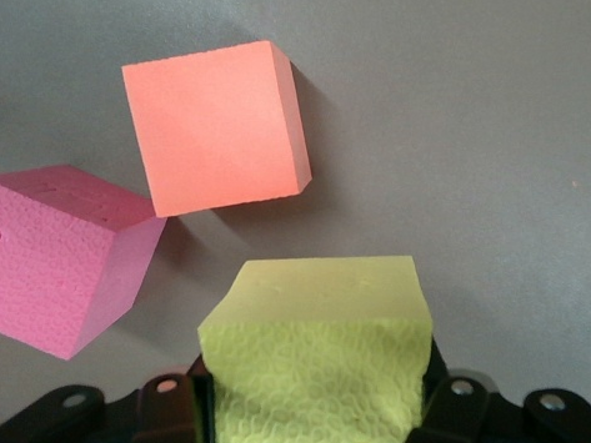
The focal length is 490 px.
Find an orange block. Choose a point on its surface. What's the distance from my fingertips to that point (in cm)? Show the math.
Where the fingertips would meet: at (325, 360), depth ≈ 16.4 cm
Orange block: at (218, 122), depth ≈ 19.1 cm
Forward = object depth - fingertip depth = 19.1 - 16.4 = 2.7 cm
Right of the fingertips ≈ -4.4 cm
Down from the fingertips ≈ -8.4 cm
Distance = √(forward² + right² + down²) = √(2.7² + (-4.4)² + (-8.4)²) = 9.9 cm
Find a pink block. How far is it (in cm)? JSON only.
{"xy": [56, 243], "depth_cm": 19.6}
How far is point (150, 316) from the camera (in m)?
0.259
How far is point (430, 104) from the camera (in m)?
0.249
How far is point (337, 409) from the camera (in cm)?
12.5
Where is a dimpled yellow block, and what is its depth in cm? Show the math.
Location: (315, 346)
Edges: (209, 369), (427, 362)
Apparent size = √((427 - 209)² + (369 - 362)²) = 218 px
True size ≈ 5.7 cm
Distance from the camera = focal length × true size / apparent size = 490 × 5.7 / 218 = 12.8 cm
